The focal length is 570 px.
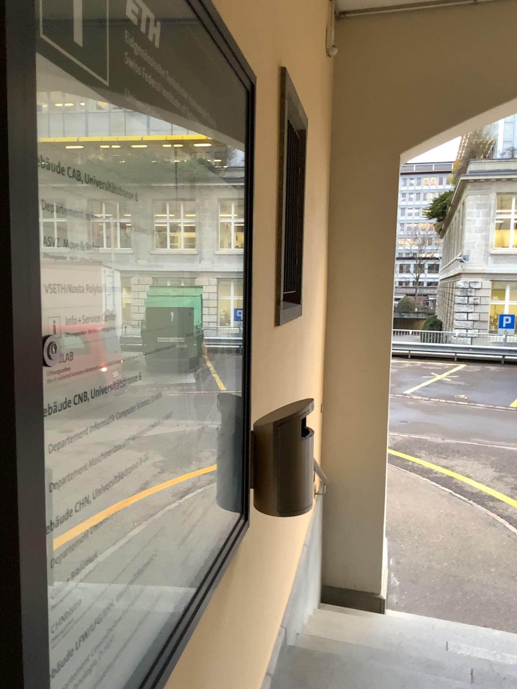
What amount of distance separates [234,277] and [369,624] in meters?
2.74

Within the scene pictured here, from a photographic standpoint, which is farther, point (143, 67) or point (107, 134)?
point (143, 67)

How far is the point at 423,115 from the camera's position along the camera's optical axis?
3770 mm

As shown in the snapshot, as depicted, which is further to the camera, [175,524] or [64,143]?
[175,524]

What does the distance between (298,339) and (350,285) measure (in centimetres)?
137

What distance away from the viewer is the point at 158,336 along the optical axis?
903 millimetres

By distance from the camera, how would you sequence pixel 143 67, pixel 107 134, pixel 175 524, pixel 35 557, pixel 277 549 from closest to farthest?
pixel 35 557 < pixel 107 134 < pixel 143 67 < pixel 175 524 < pixel 277 549

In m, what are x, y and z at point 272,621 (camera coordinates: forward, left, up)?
(2.11, -0.05, -1.06)

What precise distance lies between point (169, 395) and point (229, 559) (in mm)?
712

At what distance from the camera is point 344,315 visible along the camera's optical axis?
4.03 metres

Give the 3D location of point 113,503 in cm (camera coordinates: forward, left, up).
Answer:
(75, 19, -22)

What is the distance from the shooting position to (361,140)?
3910 mm

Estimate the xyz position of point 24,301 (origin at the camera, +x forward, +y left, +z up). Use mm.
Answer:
(513, 210, 32)

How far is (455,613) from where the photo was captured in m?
4.24

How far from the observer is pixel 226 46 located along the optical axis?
1142 mm

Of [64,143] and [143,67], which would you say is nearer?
[64,143]

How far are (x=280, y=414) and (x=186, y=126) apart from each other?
918 millimetres

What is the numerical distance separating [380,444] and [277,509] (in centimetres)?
259

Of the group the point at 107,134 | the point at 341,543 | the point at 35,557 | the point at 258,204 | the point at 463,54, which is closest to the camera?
the point at 35,557

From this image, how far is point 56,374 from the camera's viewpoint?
23.8 inches

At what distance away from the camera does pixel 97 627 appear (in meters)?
0.72

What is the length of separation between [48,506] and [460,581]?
490cm

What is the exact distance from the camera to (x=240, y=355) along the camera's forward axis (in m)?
1.41
